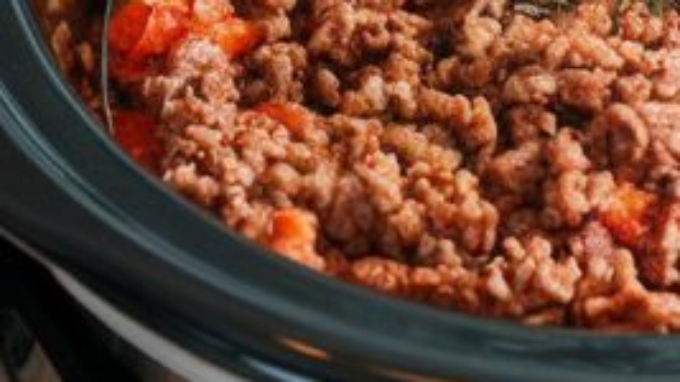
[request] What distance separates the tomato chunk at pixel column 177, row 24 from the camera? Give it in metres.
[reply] About 0.979 metres.
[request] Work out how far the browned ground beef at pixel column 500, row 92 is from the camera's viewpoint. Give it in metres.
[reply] About 0.951 metres.
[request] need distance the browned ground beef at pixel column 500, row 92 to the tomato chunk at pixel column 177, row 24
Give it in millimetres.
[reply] About 79 millimetres.
